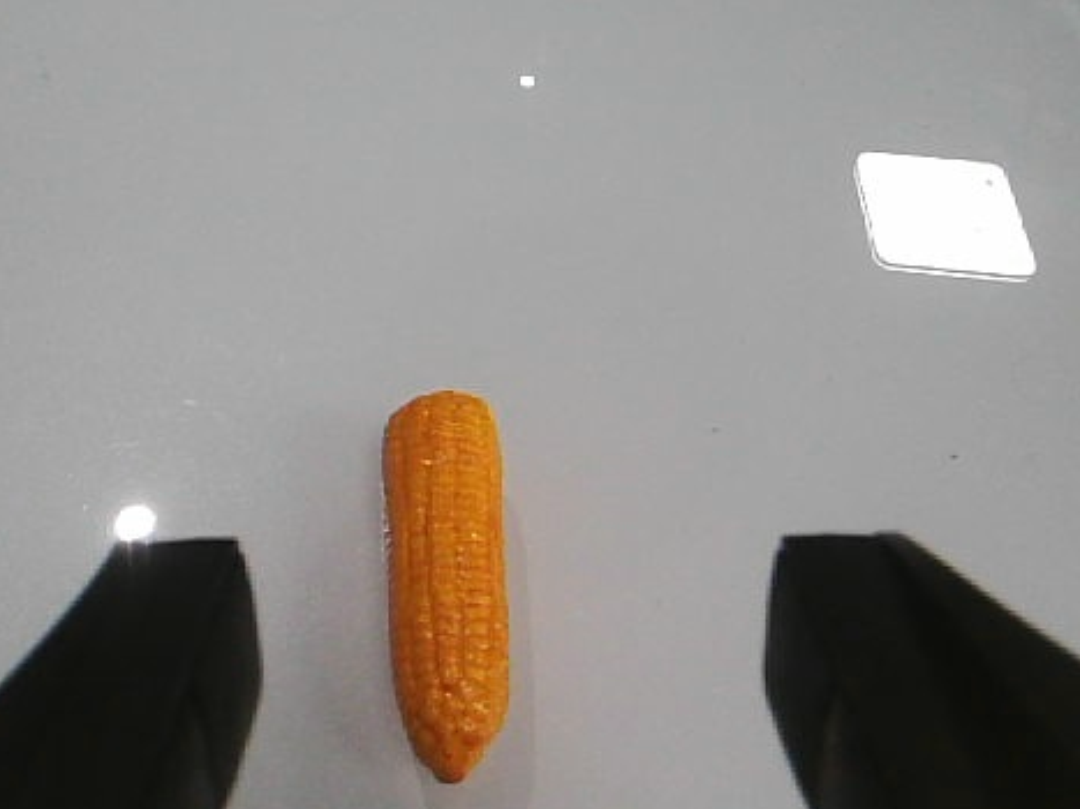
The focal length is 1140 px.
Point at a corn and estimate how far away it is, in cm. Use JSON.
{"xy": [447, 581], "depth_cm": 37.3}
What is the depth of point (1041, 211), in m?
0.578
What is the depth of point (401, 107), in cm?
59.3
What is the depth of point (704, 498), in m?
0.449
